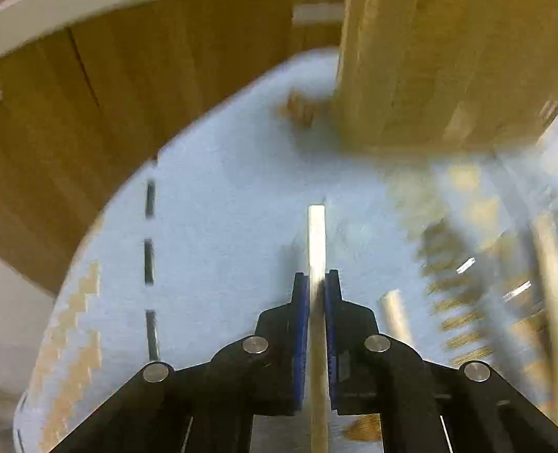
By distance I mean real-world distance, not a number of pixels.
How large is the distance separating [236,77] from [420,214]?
262mm

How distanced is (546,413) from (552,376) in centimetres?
2.3

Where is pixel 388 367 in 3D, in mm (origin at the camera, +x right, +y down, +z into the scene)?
(26, 35, 70)

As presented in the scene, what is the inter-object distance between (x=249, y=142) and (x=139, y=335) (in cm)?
13.6

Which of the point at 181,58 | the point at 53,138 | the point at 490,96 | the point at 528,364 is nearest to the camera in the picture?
the point at 528,364

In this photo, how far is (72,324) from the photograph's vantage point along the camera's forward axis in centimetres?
14.9

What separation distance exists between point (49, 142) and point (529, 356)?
0.502m

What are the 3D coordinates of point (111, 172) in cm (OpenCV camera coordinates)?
(-23.7, -7.0, 40.1)

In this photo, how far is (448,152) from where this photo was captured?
0.634 ft

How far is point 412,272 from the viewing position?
0.158 meters

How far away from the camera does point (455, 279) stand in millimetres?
154

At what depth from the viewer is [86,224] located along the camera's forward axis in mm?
467

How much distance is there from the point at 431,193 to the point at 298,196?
83 millimetres

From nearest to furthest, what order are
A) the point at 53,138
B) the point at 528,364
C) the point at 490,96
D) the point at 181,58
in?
1. the point at 528,364
2. the point at 490,96
3. the point at 181,58
4. the point at 53,138

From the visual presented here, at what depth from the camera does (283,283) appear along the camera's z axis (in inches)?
6.27

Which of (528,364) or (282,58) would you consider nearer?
(528,364)

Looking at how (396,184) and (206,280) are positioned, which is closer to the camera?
(206,280)

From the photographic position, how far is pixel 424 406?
56 mm

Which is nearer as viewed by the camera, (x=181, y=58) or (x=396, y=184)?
(x=396, y=184)

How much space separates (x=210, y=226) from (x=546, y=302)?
20.3 centimetres

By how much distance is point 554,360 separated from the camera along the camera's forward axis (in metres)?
0.122

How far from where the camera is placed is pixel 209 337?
147 millimetres

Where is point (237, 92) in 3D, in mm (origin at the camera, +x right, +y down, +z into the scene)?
(-51, -155, 350)
